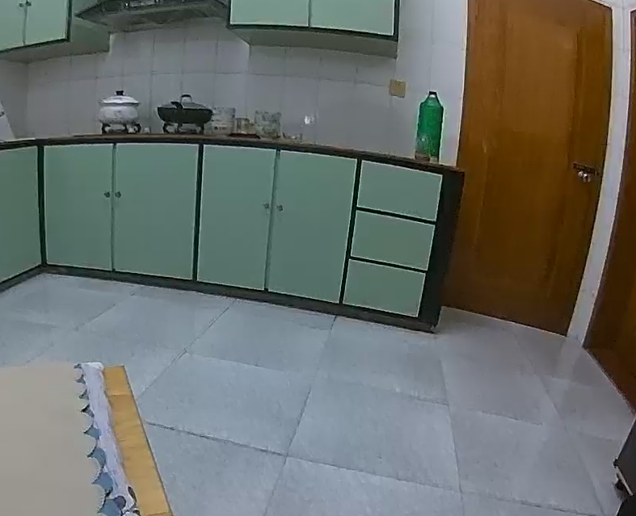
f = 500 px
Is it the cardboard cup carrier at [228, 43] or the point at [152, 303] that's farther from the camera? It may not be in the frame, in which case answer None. None
Based on this photo, what's the distance between the point at [153, 157] and the point at [343, 497]? (Unit: meters) Number only. 1.80
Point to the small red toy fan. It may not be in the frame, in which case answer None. None
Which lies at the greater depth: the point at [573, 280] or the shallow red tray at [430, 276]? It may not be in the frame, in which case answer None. None
